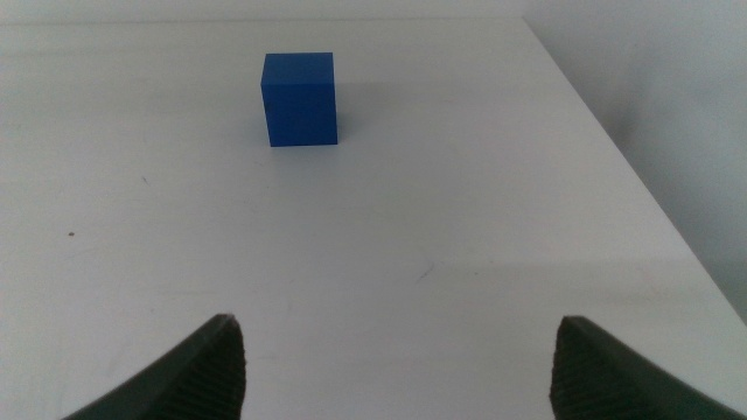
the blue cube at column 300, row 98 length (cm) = 7.1
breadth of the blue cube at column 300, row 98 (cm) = 5.0
